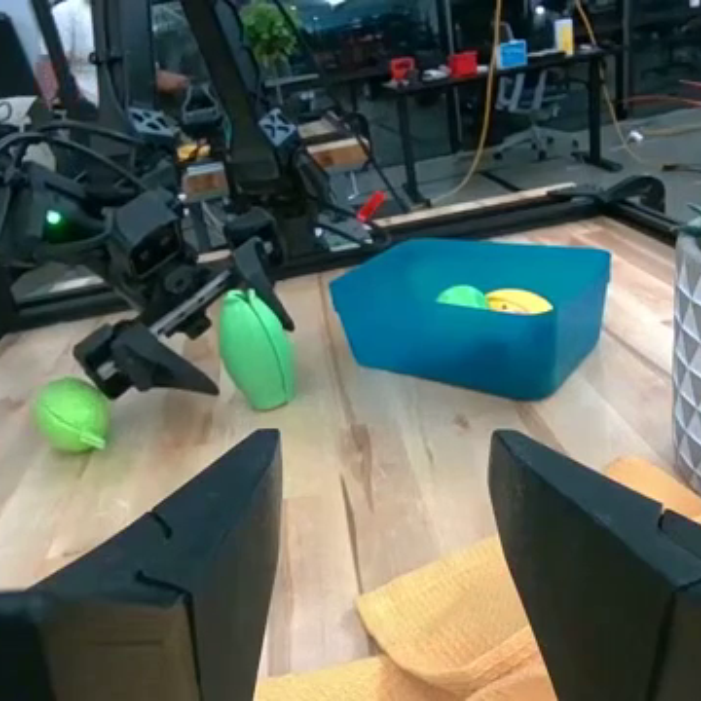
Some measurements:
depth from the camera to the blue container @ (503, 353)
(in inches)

16.2 inches

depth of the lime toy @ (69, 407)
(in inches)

18.0 inches

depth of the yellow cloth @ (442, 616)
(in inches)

10.7 inches

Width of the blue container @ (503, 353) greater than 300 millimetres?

no

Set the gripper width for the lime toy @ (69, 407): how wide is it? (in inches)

2.1 inches

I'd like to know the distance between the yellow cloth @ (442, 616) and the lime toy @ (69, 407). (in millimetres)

311 millimetres

